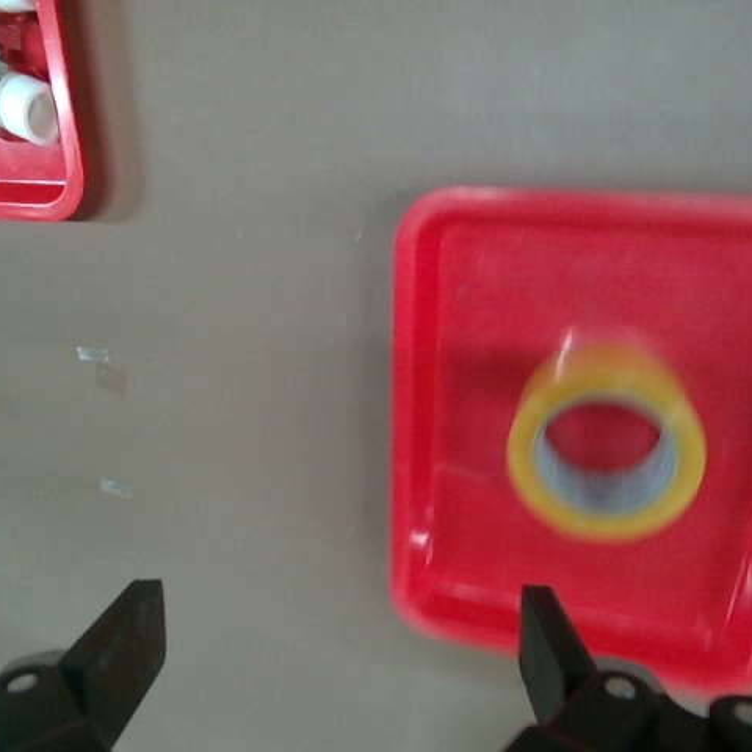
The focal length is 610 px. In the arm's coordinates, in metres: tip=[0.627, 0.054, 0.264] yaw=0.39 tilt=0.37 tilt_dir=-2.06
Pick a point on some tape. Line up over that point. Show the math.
Tape: pixel (629, 502)
Spot straight below the gripper: (482, 335)
Error right in the image ≈ 0.100 m
Error up in the image ≈ -0.089 m
Image right, in the arm's axes = (cos(yaw), sin(yaw)) = (cos(0.39), sin(0.39)) = (0.925, 0.380)
Image up, in the arm's axes = (-sin(yaw), cos(yaw)) = (-0.380, 0.925)
Move = error right × image right + error up × image up = 0.100 × (0.925, 0.380) + (-0.089) × (-0.380, 0.925) = (0.126, -0.044) m
Goal = tip + move = (0.627, 0.054) + (0.126, -0.044) = (0.753, 0.010) m
Length of the move = √(0.126² + (-0.044)²) = 0.133 m
Lined up before the move (within 0.02 m)? 0.133 ≥ 0.02, so no
